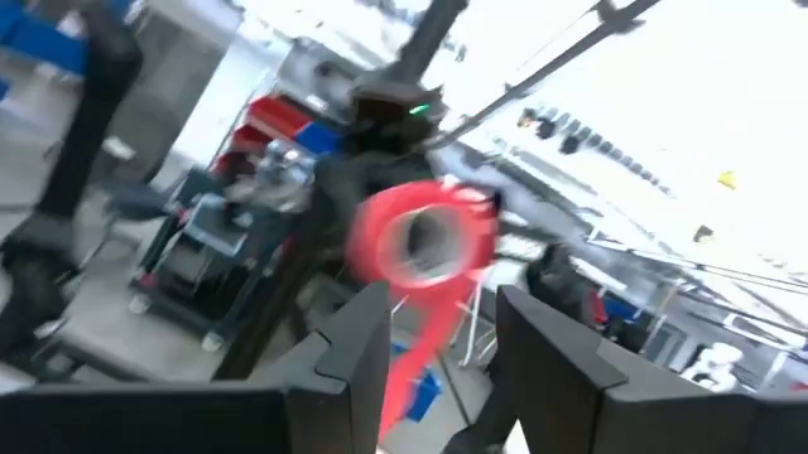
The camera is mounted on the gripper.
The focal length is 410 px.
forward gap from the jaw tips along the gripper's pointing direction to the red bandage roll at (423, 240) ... 4.9 cm
